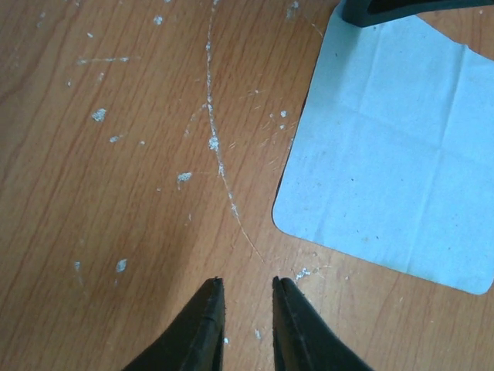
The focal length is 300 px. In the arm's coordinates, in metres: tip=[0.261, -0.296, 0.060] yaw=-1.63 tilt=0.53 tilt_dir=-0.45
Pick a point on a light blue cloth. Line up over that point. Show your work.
Light blue cloth: at (388, 181)
Where the gripper would land: (226, 265)
Error right in the image ≈ 0.089 m
Error up in the image ≈ 0.041 m
Image right, in the arm's axes = (cos(yaw), sin(yaw)) = (cos(-1.63), sin(-1.63)) = (-0.059, -0.998)
Image up, in the arm's axes = (-sin(yaw), cos(yaw)) = (0.998, -0.059)
Move = error right × image right + error up × image up = 0.089 × (-0.059, -0.998) + 0.041 × (0.998, -0.059) = (0.036, -0.091) m
Target = tip + move = (0.261, -0.296) + (0.036, -0.091) = (0.297, -0.387) m
Length of the move = √(0.036² + (-0.091)²) = 0.098 m
Lined up to begin with (within 0.02 m)? 0.098 ≥ 0.02, so no
